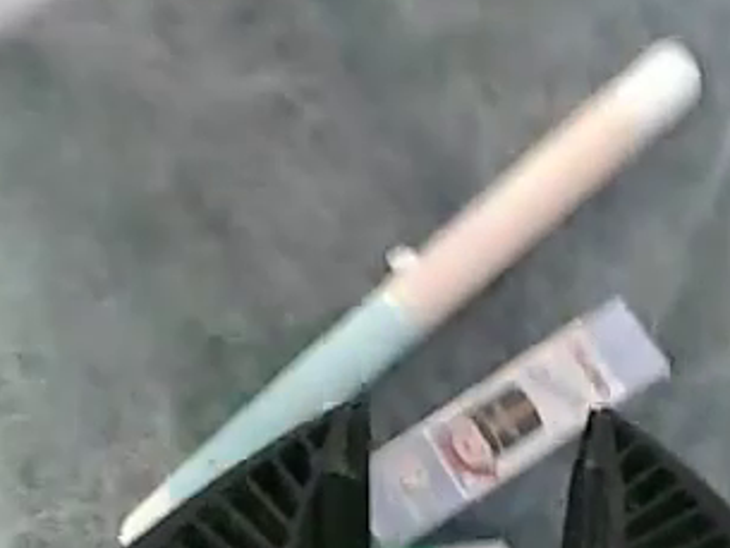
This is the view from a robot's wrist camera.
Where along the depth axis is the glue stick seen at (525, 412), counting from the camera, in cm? Approximately 19.2 centimeters.
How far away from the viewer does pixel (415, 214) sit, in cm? Roughly 21.6 centimeters.
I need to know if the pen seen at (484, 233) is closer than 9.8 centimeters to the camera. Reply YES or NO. NO
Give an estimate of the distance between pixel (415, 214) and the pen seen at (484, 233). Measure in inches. 0.8 inches
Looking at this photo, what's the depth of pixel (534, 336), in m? Somewhere near 0.204 meters.
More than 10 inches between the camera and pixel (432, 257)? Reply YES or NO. NO
